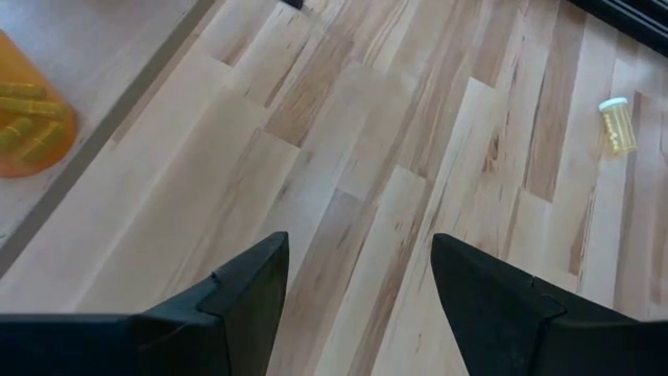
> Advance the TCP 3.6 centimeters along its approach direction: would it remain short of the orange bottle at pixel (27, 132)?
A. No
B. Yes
A. No
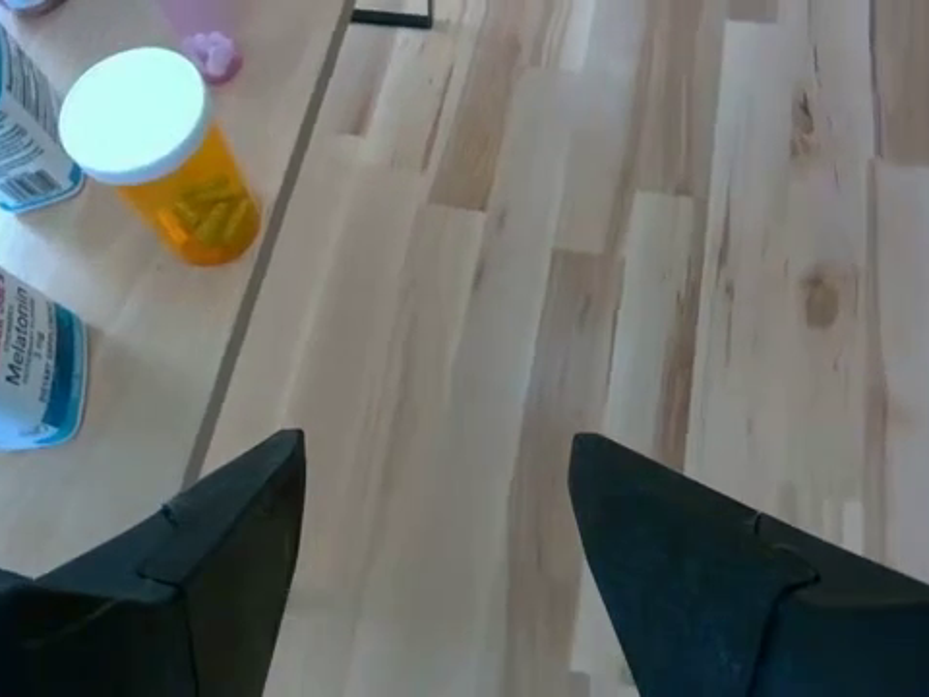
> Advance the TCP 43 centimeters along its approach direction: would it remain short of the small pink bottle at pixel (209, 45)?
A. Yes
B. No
B. No
